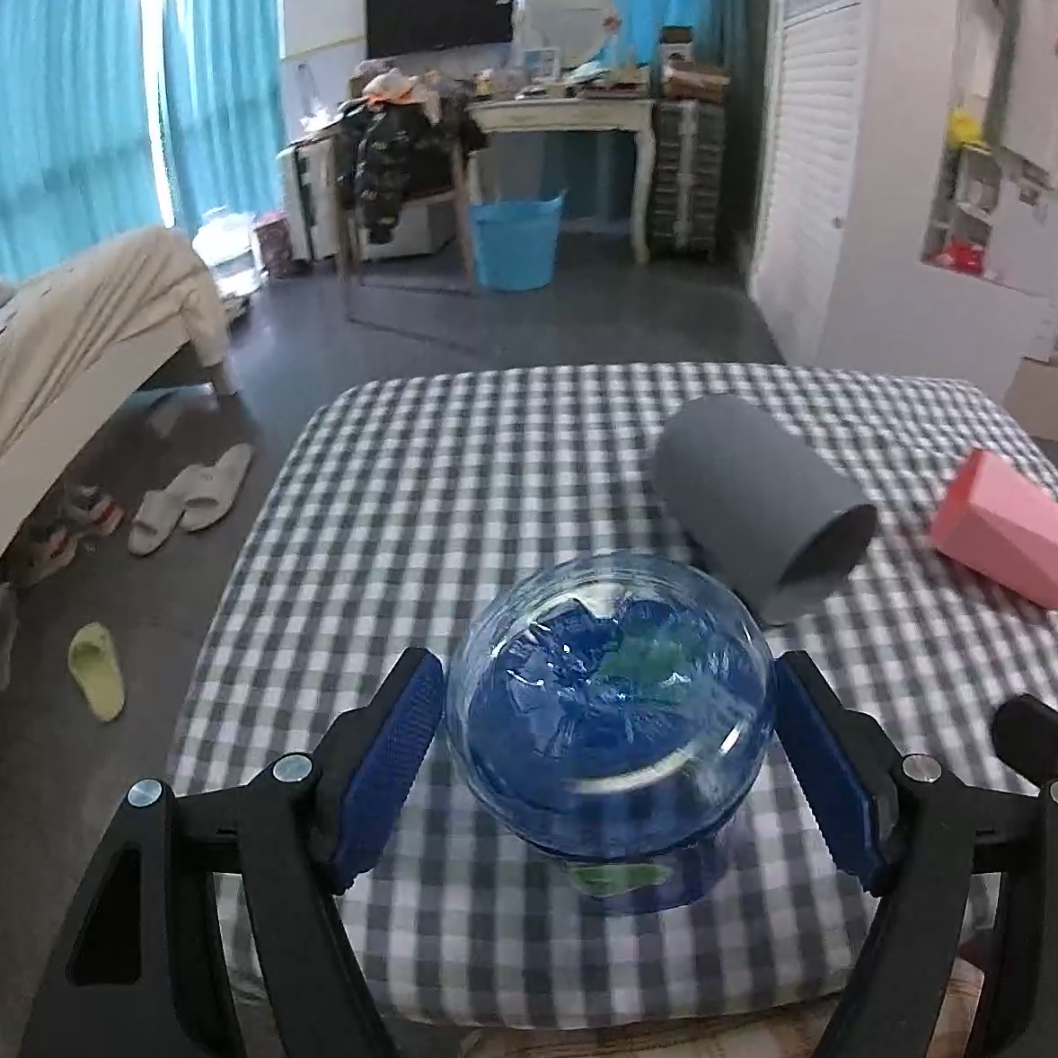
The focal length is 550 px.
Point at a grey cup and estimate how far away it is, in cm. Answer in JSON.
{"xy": [782, 525], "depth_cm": 21.0}
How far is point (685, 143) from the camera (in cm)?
178.1
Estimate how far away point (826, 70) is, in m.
0.949
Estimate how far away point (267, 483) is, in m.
1.093
